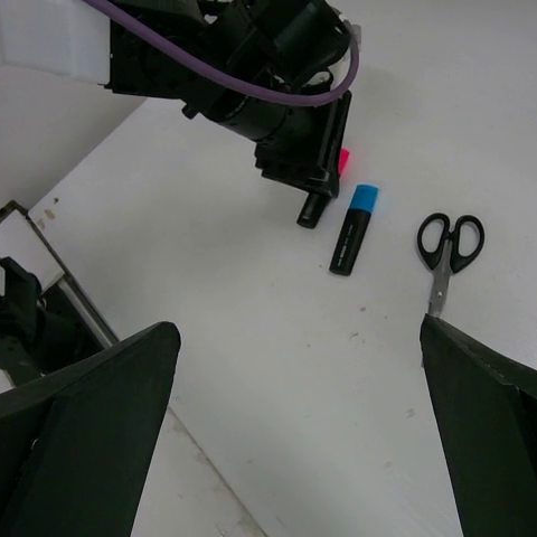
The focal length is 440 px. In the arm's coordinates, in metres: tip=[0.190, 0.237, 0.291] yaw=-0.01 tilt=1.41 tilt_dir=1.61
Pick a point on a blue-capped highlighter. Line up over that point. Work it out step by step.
Blue-capped highlighter: at (360, 212)
Going straight down, the gripper lands at: (406, 448)
Error right in the picture ≈ -0.019 m
Error up in the picture ≈ 0.235 m
Picture right, in the arm's axes = (cos(yaw), sin(yaw)) = (cos(-0.01), sin(-0.01)) = (1.000, -0.010)
Picture up, in the arm's axes = (-sin(yaw), cos(yaw)) = (0.010, 1.000)
Move = error right × picture right + error up × picture up = -0.019 × (1.000, -0.010) + 0.235 × (0.010, 1.000) = (-0.017, 0.235) m
New position = tip + move = (0.190, 0.237) + (-0.017, 0.235) = (0.173, 0.472) m
Distance to move = √((-0.017)² + 0.235²) = 0.236 m
Lined up to begin with (within 0.02 m)? 0.236 ≥ 0.02, so no
